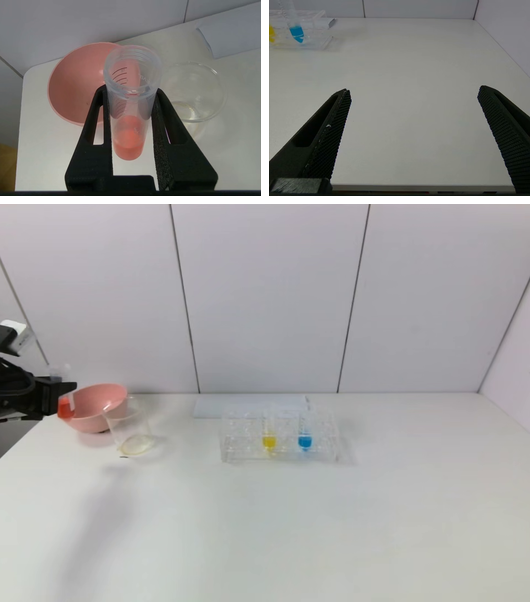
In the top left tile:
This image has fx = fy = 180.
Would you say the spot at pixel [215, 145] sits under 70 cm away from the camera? Yes.
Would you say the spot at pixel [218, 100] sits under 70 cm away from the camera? Yes.
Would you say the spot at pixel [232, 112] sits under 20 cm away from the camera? No.
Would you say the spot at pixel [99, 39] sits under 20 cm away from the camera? No.
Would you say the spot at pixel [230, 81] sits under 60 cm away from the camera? Yes.
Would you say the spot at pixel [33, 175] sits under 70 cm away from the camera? Yes.
